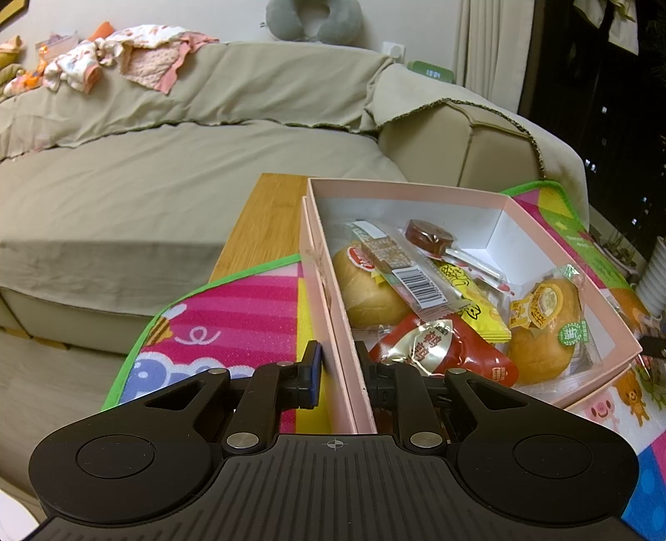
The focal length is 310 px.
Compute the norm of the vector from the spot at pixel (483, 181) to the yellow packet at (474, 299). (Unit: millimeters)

They're about 317 mm apart.

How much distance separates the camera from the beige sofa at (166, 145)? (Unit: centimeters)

The camera is 63.3 cm from the beige sofa at (166, 145).

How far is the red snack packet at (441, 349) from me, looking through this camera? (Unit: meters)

0.150 m or so.

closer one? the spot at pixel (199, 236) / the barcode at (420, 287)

The barcode at (420, 287).

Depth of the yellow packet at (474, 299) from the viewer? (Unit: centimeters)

Somewhere near 17.1 cm.

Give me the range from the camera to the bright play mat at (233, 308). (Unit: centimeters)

Approximately 20.0 cm.

